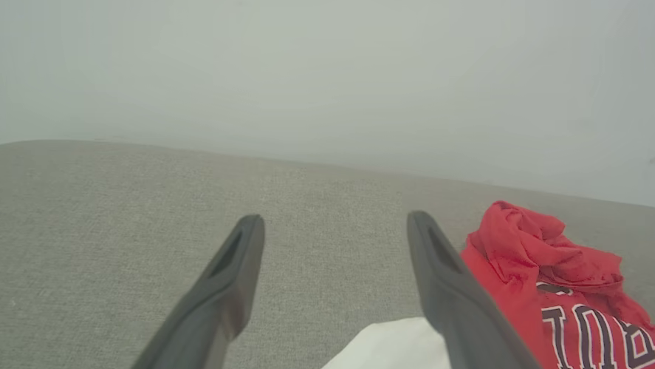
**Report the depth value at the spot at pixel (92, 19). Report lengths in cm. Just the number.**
55.8

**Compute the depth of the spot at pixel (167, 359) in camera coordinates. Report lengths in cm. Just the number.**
6.2

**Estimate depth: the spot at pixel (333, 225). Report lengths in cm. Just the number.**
37.5

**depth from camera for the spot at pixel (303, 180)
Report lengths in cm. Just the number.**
45.2

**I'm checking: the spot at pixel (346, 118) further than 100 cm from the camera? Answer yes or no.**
no

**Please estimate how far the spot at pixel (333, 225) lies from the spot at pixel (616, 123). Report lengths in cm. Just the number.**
64.8

